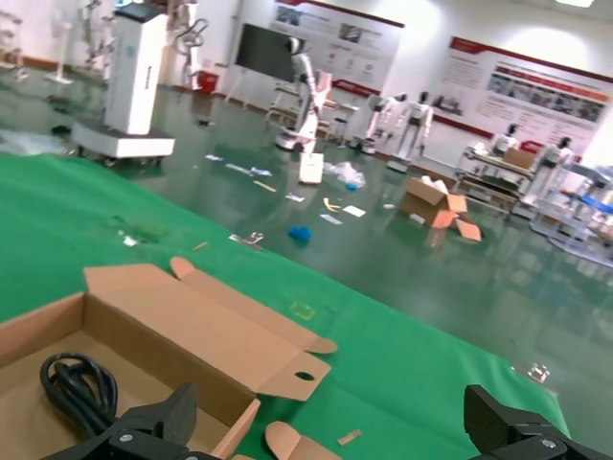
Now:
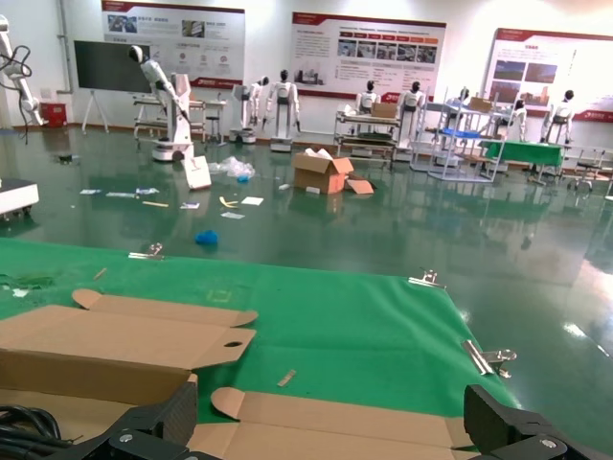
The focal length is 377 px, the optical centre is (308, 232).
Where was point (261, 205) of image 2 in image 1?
[361, 217]
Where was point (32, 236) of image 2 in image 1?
[156, 184]
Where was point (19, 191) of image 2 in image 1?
[159, 141]
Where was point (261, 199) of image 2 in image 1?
[362, 212]
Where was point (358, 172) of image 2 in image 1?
[469, 213]
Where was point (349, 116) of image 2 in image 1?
[478, 154]
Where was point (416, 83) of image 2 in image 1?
[566, 139]
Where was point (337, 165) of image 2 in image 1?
[451, 201]
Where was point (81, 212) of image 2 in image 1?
[200, 173]
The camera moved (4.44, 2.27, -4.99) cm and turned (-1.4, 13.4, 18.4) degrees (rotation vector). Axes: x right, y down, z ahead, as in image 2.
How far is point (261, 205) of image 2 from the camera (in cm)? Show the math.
Same point in image 1: (361, 217)
Lens distortion: small
Without the rotation = (361, 217) rotated by (1.4, -13.4, -18.4) degrees = (265, 206)
Parallax in x = 265 - 261 = 4 px, too small to triangulate
Depth ≈ 379.1 cm
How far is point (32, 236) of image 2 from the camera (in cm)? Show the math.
Same point in image 1: (156, 184)
Lens distortion: small
Without the rotation = (156, 184) rotated by (1.4, -13.4, -18.4) degrees = (31, 240)
Parallax in y = 240 - 236 = 4 px, too small to triangulate
Depth ≈ 263.1 cm
